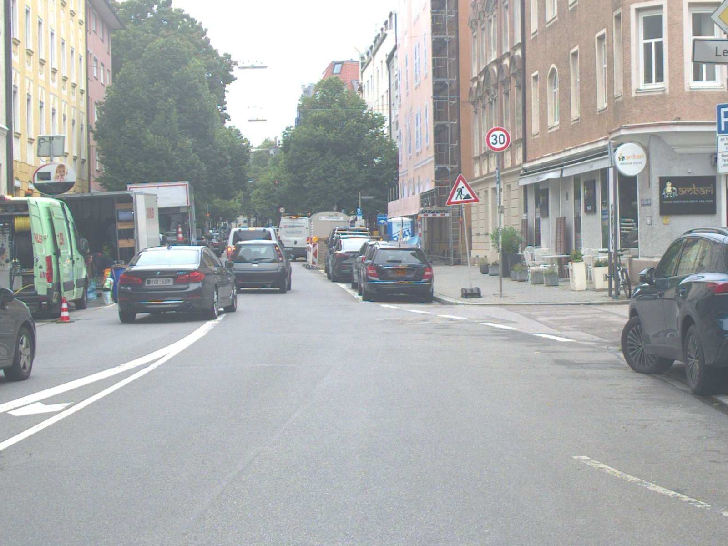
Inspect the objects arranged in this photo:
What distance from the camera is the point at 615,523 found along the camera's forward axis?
850 cm

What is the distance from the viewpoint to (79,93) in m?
78.8

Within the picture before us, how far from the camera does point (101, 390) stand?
16.4 m

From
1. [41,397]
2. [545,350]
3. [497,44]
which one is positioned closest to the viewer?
[41,397]

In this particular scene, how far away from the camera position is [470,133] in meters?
76.6

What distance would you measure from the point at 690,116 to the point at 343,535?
29.8 metres

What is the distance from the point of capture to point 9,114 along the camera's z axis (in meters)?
60.4

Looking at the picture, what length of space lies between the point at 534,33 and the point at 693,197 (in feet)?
69.5

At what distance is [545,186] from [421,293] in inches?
687

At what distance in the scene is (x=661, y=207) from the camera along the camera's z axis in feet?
123

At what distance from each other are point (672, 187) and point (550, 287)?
207 inches

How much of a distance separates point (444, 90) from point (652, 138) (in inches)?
1485

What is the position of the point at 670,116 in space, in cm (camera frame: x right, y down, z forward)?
(726, -369, 3687)

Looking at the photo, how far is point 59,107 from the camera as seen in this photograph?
236ft

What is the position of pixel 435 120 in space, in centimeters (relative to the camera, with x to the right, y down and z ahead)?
(358, -759, 7797)

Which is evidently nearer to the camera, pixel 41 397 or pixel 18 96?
pixel 41 397

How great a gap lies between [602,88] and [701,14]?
25.0 feet

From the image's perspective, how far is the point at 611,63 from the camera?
42725mm

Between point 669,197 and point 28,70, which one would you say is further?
point 28,70

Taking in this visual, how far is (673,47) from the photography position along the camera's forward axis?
1613 inches

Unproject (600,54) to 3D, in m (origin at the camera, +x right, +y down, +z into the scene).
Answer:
(6.69, -6.14, 43.95)

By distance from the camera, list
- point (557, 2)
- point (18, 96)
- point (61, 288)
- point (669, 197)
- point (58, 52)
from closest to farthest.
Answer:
point (61, 288) < point (669, 197) < point (557, 2) < point (18, 96) < point (58, 52)

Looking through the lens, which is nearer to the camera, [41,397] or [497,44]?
[41,397]
